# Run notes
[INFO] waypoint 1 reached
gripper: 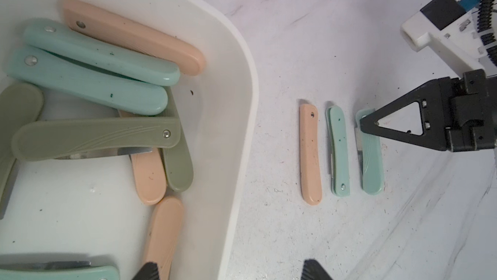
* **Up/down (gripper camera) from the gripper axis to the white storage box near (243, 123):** up
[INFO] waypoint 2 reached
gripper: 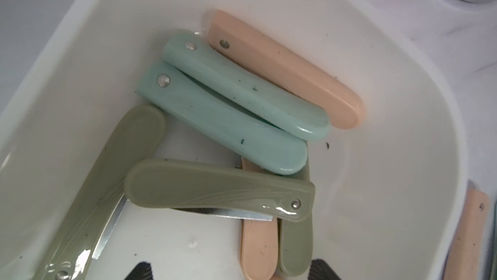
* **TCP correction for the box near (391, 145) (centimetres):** 9.3 to the right and 2.0 up
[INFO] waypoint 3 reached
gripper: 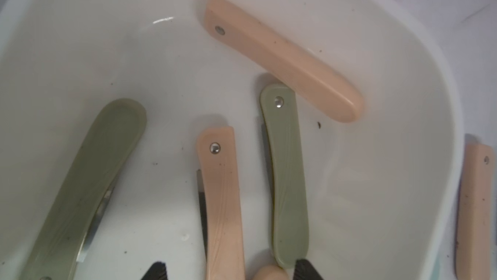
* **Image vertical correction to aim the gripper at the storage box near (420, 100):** up
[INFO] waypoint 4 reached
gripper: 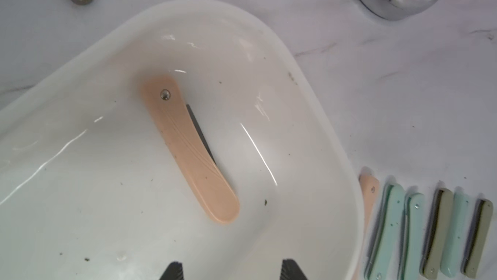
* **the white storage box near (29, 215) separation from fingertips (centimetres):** 10.2
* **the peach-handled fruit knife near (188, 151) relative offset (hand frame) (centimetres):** 2.0 to the left, 0.8 up and 7.0 forward
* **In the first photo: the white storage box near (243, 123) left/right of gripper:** right
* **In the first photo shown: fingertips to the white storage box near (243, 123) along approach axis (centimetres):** 8.6
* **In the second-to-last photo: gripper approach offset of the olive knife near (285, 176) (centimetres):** 5.1
